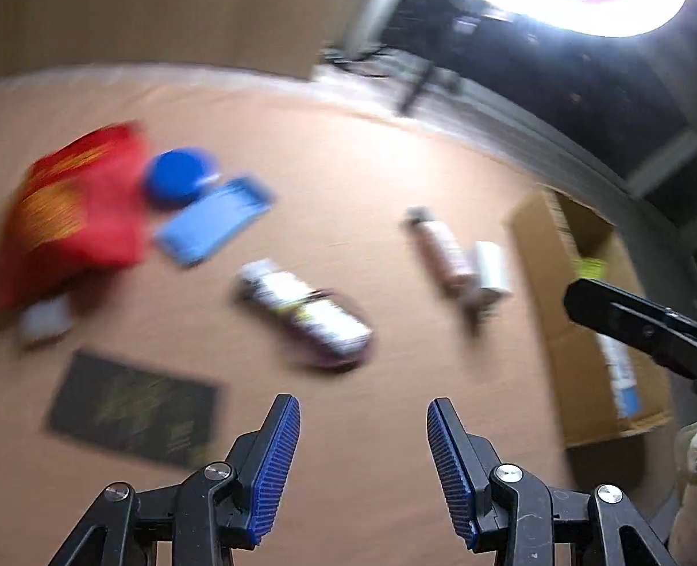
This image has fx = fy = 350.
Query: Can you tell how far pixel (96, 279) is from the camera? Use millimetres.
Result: Roughly 170 millimetres from the viewpoint.
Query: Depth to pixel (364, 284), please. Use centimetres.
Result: Somewhere near 23.6 centimetres.
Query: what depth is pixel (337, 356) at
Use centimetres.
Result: That's 19.8 centimetres.
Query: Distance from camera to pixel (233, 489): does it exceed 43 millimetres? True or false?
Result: true
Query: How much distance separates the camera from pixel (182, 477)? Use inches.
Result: Its depth is about 5.5 inches.
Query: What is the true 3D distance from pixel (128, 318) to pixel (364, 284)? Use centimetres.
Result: Roughly 15.0 centimetres in a straight line.
